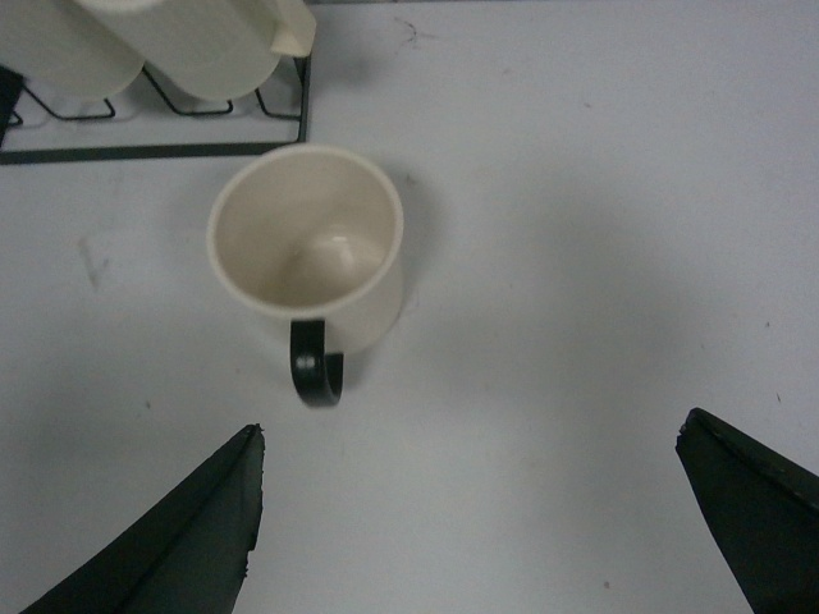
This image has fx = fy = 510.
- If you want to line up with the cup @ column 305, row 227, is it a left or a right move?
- For the cup @ column 305, row 227, it's left.
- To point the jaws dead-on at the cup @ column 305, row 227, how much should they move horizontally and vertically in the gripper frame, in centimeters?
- Go 7.6cm to the left and 4.6cm down.
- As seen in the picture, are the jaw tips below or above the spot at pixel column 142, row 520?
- The jaw tips appear above the spot at pixel column 142, row 520 in the picture.
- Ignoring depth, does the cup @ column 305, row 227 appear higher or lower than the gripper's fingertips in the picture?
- The cup @ column 305, row 227 is higher in the picture.
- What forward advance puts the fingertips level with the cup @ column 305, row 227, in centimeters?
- 23.4cm along the approach axis.
